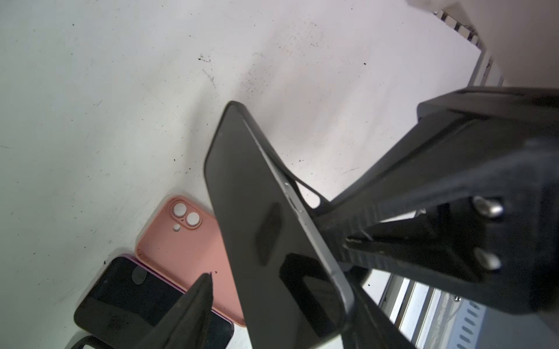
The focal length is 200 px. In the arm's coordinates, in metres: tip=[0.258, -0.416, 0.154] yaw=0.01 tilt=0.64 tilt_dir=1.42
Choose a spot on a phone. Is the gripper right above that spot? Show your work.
Phone: at (131, 298)
Spot straight below the gripper: (259, 238)
Gap right in the image ~ -0.132 m
Gap up in the image ~ -0.051 m
Image right, in the arm's axes = (cos(yaw), sin(yaw)) = (cos(0.01), sin(0.01)) = (1.000, 0.010)
Image up, in the arm's axes = (-sin(yaw), cos(yaw)) = (-0.010, 1.000)
Move = gap right * image right + gap up * image up = -0.132 * (1.000, 0.010) + (-0.051) * (-0.010, 1.000) = (-0.131, -0.052) m
Target = tip + move = (0.258, -0.416) + (-0.131, -0.052) = (0.127, -0.468) m
Length of the move = sqrt((-0.131)**2 + (-0.052)**2) = 0.141 m
Lined up (within 0.02 m)? 0.141 >= 0.02, so no
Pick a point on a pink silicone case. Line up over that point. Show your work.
Pink silicone case: at (183, 253)
Spot straight below the gripper: (259, 238)
Gap right in the image ~ -0.083 m
Gap up in the image ~ -0.012 m
Image right, in the arm's axes = (cos(yaw), sin(yaw)) = (cos(0.01), sin(0.01)) = (1.000, 0.010)
Image up, in the arm's axes = (-sin(yaw), cos(yaw)) = (-0.010, 1.000)
Move = gap right * image right + gap up * image up = -0.083 * (1.000, 0.010) + (-0.012) * (-0.010, 1.000) = (-0.083, -0.013) m
Target = tip + move = (0.258, -0.416) + (-0.083, -0.013) = (0.175, -0.429) m
Length of the move = sqrt((-0.083)**2 + (-0.013)**2) = 0.084 m
Already lined up (within 0.02 m)? 0.084 >= 0.02, so no
